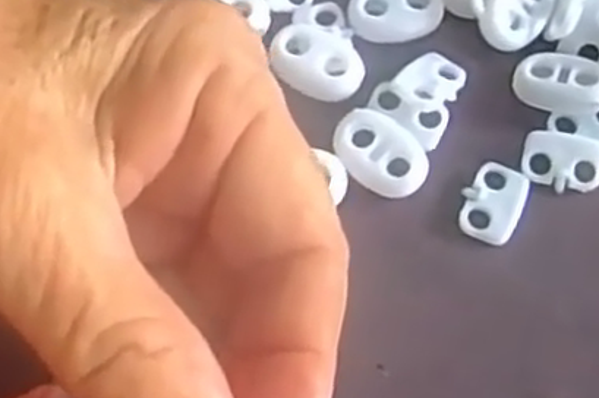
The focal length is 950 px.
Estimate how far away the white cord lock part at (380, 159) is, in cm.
21.2
